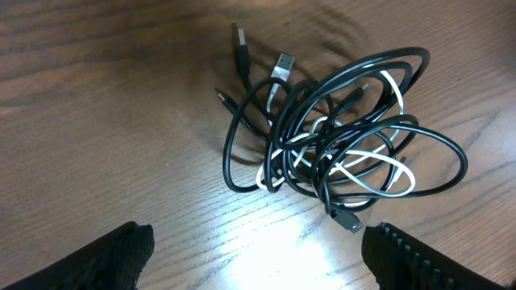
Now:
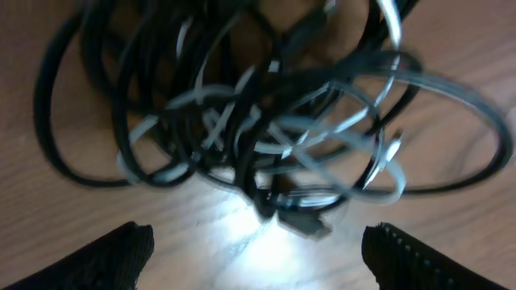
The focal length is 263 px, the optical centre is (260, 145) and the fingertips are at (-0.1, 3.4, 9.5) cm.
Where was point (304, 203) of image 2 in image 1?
[350, 202]
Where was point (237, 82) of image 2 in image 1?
[309, 132]
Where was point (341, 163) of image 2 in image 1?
[370, 177]
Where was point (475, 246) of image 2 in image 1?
[461, 241]
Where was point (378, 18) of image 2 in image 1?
[390, 92]
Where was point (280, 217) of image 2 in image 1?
[331, 216]
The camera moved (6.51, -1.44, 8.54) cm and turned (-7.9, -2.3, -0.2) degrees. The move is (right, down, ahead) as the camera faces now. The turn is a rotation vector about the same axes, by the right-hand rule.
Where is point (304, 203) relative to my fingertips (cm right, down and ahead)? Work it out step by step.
Same point in image 1: (350, 202)
Lens distortion: small
Corrected for the turn = (350, 202) rotated by (7.9, 2.3, 0.2) degrees = (360, 166)
Parallax in x = 360 - 304 = 56 px
Pixels from centre = 360 - 260 = 100 px
Depth = (focal length * move right - pixels from centre * move ahead) / parallax = (263 * 6.51 - 100 * 8.54) / 56 = (1712.13 - 854) / 56 = 858.13 / 56 = 15.3 cm
Right of the camera = (x - centre x) * depth / focal length = (304 - 260) * 15.3 / 263 = 2.6 cm
Down from the camera = (y - centre y) * depth / focal length = (203 - 145) * 15.3 / 263 = 3.4 cm
From the fingertips = (right, down, depth) - fingertips = (2.6, 3.4, 15.3) - (-0.1, 3.4, 9.5) = (2.7, 0.0, 5.8) cm
Between the fingers? no
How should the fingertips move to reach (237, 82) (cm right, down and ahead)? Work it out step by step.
Same point in image 1: (309, 132)
Lens distortion: small
Corrected for the turn = (309, 132) rotated by (7.9, 2.3, 0.2) degrees = (321, 95)
Parallax in x = 321 - 237 = 84 px
Pixels from centre = 321 - 260 = 61 px
Depth = (focal length * move right - pixels from centre * move ahead) / parallax = (263 * 6.51 - 61 * 8.54) / 84 = (1712.13 - 520.94) / 84 = 1191.19 / 84 = 14.2 cm
Right of the camera = (x - centre x) * depth / focal length = (237 - 260) * 14.2 / 263 = -1.2 cm
Down from the camera = (y - centre y) * depth / focal length = (82 - 145) * 14.2 / 263 = -3.4 cm
From the fingertips = (right, down, depth) - fingertips = (-1.2, -3.4, 14.2) - (-0.1, 3.4, 9.5) = (-1.1, -6.8, 4.7) cm
Between the fingers? no
